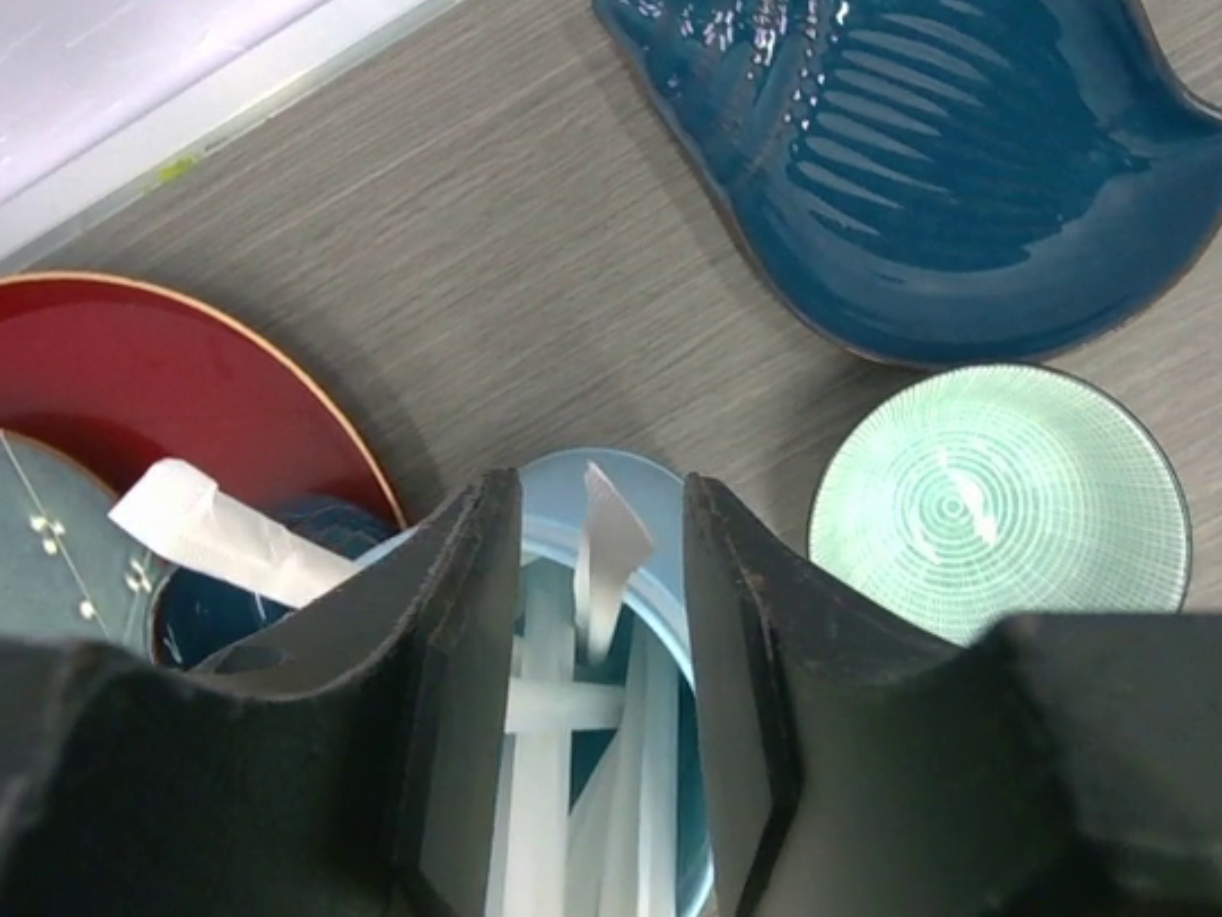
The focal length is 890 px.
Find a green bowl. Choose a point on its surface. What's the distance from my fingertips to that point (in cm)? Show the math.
Where the fingertips would meet: at (598, 488), depth ≈ 14.9 cm
Green bowl: at (1001, 488), depth ≈ 29.5 cm
Forward = object depth − fingertip depth = 29.5 − 14.9 = 14.6 cm
Right of the fingertips ≈ 13.1 cm
Down from the fingertips ≈ 1.8 cm
Distance = √(forward² + right² + down²) = √(14.6² + 13.1² + 1.8²) = 19.7 cm
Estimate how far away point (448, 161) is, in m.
0.344
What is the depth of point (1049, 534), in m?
0.291
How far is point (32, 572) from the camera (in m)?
0.357
